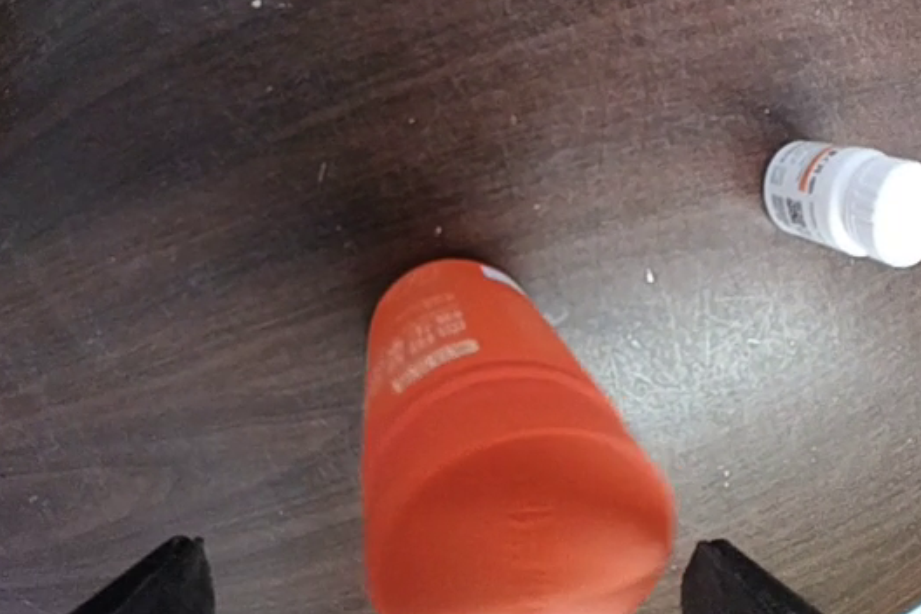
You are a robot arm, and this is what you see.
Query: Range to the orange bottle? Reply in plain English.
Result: About 7.8 centimetres from the camera.
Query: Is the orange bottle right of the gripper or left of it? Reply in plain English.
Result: Right.
